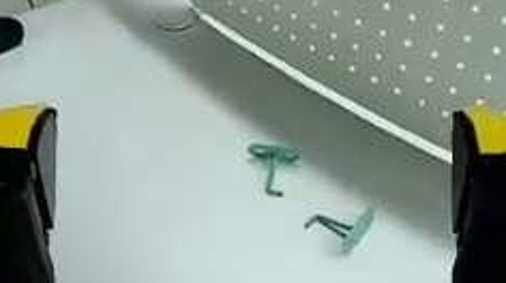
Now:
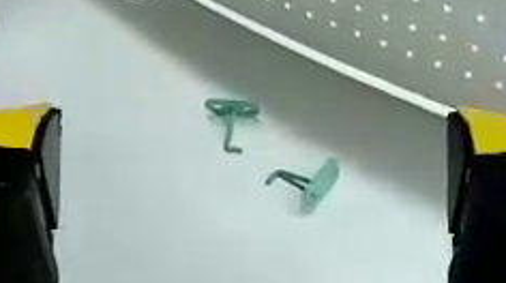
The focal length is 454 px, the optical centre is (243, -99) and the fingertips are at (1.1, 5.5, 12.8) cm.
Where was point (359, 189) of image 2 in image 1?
[394, 237]
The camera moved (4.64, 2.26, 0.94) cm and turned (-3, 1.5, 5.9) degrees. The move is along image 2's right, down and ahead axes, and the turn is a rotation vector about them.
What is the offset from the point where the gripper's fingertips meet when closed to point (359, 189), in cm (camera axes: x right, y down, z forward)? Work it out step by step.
Match in image 1: (394, 237)
Lens distortion: too large to triangulate
Estimated depth ≈ 26.1 cm
Right of the camera ≈ 8.0 cm
Down from the camera ≈ 19.9 cm
Offset = (right, down, depth) − fingertips = (8.0, 19.9, 26.1) − (1.1, 5.5, 12.8) = (6.9, 14.4, 13.3) cm
Between the fingers? no
